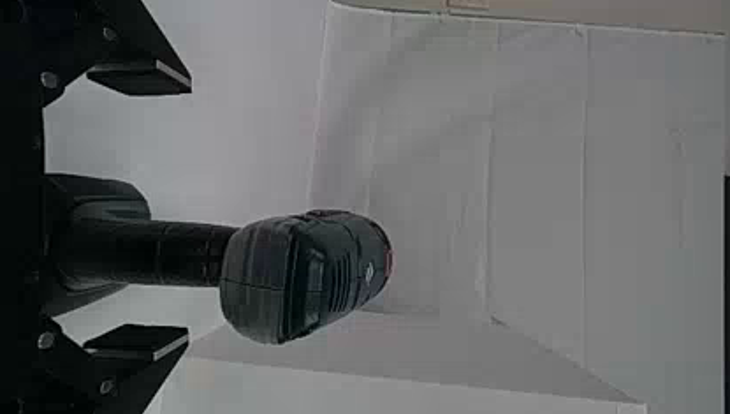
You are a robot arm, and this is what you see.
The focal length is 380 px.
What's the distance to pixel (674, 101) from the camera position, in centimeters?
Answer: It's 95.0 cm away.
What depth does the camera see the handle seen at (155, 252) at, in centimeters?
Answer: Close to 15.4 cm.
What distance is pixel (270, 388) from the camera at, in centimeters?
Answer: 32.1 cm, roughly.
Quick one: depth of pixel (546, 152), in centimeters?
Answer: I'd estimate 93.5 cm.
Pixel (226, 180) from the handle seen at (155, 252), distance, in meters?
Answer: My estimate is 0.277 m.
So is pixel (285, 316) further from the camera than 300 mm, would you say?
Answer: No.
